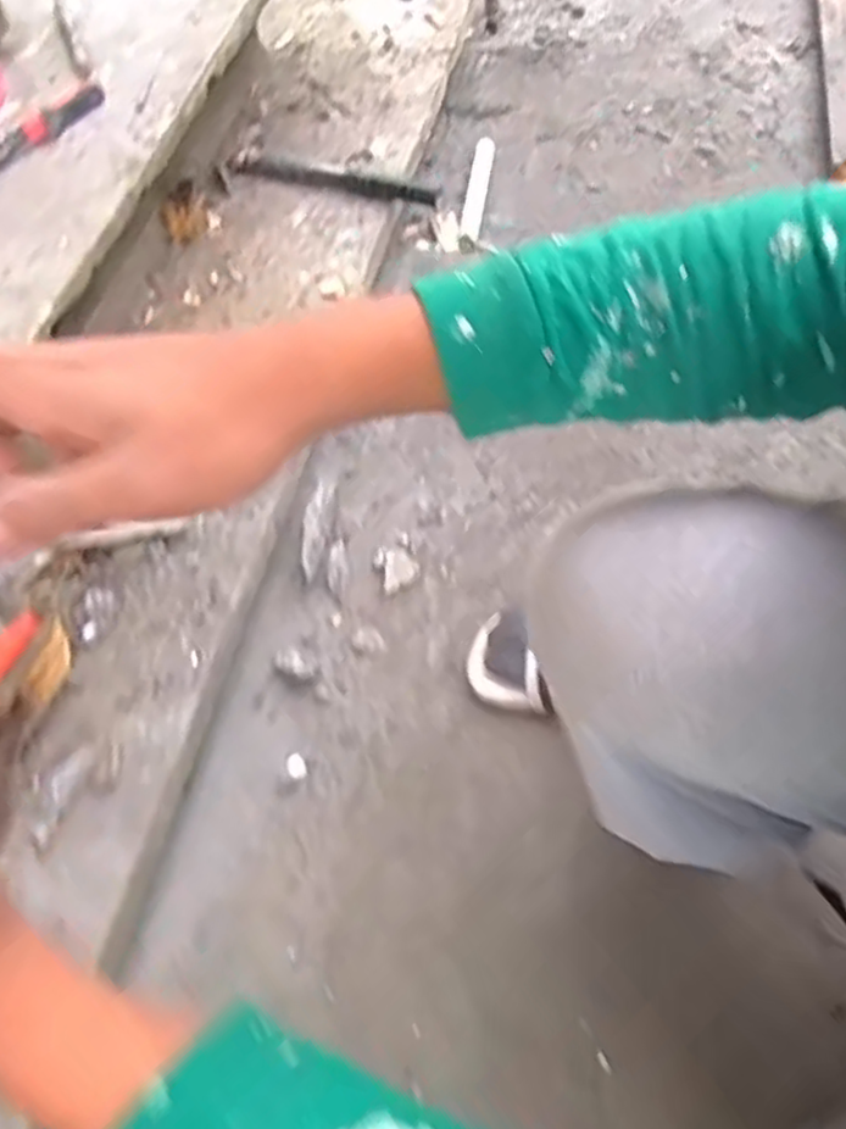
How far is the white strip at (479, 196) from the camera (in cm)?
128.4
